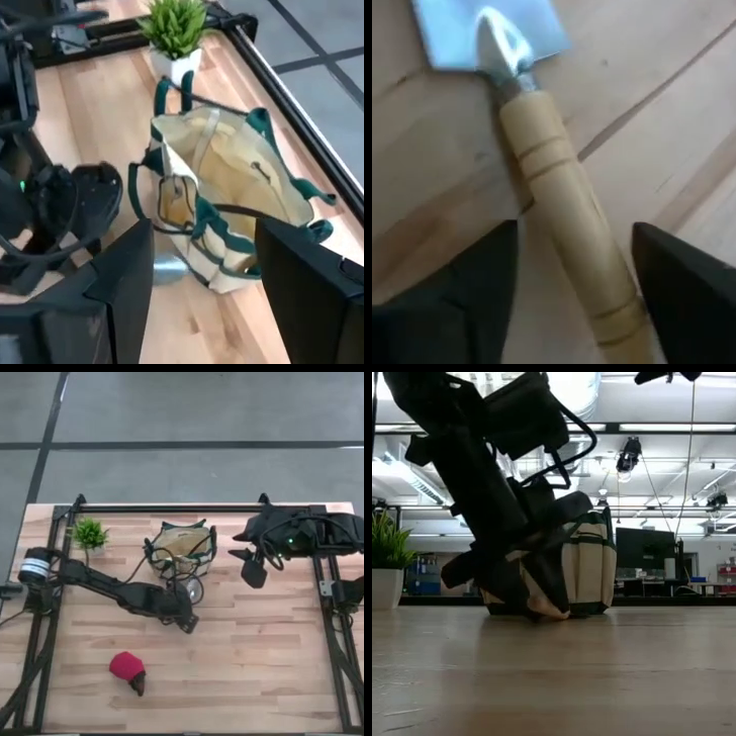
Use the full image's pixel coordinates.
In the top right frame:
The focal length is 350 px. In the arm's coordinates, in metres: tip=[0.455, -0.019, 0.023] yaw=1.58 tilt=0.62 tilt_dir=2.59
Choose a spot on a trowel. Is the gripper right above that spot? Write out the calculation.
Trowel: at (558, 183)
Spot straight below the gripper: (576, 235)
Gap right in the image ≈ -0.009 m
Gap up in the image ≈ 0.016 m
Image right, in the arm's axes = (cos(yaw), sin(yaw)) = (cos(1.58), sin(1.58)) = (-0.009, 1.000)
Image up, in the arm's axes = (-sin(yaw), cos(yaw)) = (-1.000, -0.009)
Move = gap right × image right + gap up × image up = -0.009 × (-0.009, 1.000) + 0.016 × (-1.000, -0.009) = (-0.016, -0.009) m
Target = tip + move = (0.455, -0.019) + (-0.016, -0.009) = (0.439, -0.028) m
Distance to move = √((-0.016)² + (-0.009)²) = 0.018 m
Lined up (within 0.02 m)? 0.018 < 0.02, so yes
